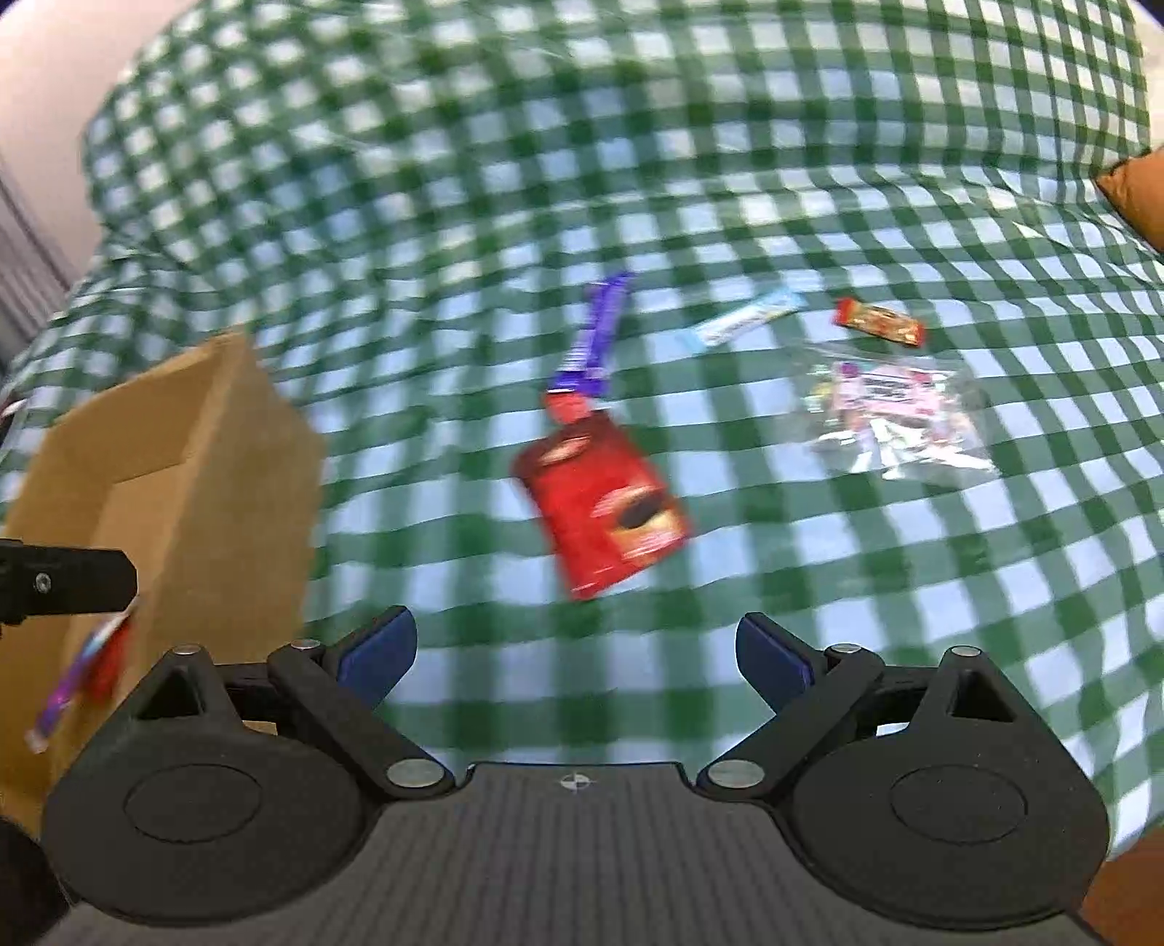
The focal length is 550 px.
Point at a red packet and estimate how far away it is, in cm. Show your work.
Location: (612, 517)
Edges: (546, 528), (655, 470)
Size in the image = sqrt((655 - 546)**2 + (528 - 470)**2) = 123 px
Real size ~ 7.3 cm
Depth = focal length * real size / size in the image = 550 * 7.3 / 123 = 32.6 cm
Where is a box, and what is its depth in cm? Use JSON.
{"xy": [188, 468], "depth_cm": 24.4}
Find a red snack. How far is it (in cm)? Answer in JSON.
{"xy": [871, 320], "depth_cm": 35.9}
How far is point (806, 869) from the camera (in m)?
0.041
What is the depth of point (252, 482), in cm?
29.9
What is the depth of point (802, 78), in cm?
39.6
